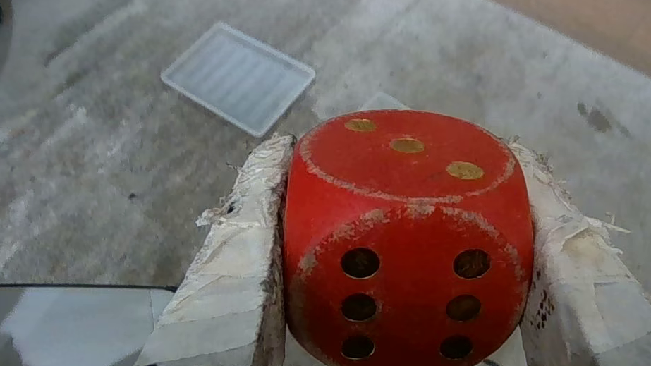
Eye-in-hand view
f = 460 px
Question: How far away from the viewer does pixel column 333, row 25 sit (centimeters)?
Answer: The depth is 97.4 cm.

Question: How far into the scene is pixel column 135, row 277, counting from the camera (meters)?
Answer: It's roughly 0.759 m from the lens.

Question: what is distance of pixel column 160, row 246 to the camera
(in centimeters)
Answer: Somewhere near 78.0 cm.

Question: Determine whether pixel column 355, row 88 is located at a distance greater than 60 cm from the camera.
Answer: yes

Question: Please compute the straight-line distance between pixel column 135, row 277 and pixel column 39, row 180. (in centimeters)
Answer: Best guess: 28.8 cm.

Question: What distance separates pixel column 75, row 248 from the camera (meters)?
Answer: Depth: 0.796 m.

